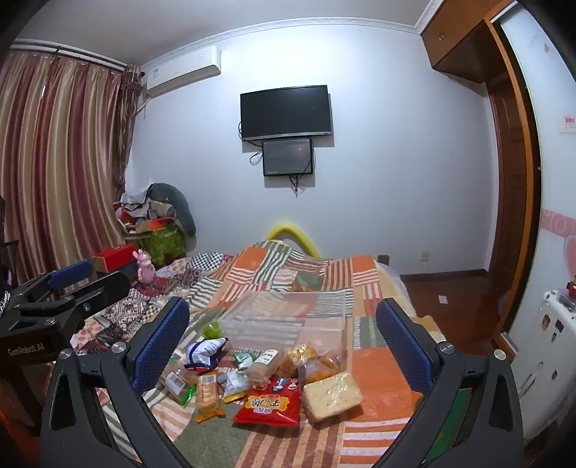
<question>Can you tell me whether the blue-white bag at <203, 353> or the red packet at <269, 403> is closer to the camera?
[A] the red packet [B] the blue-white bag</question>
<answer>A</answer>
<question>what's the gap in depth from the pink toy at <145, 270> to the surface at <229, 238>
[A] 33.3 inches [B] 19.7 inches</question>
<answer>A</answer>
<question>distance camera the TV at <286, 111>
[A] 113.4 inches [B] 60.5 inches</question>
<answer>B</answer>
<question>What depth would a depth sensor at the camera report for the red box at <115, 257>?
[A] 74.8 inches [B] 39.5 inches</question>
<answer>B</answer>
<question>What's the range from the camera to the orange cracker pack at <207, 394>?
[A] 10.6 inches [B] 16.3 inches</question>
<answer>A</answer>
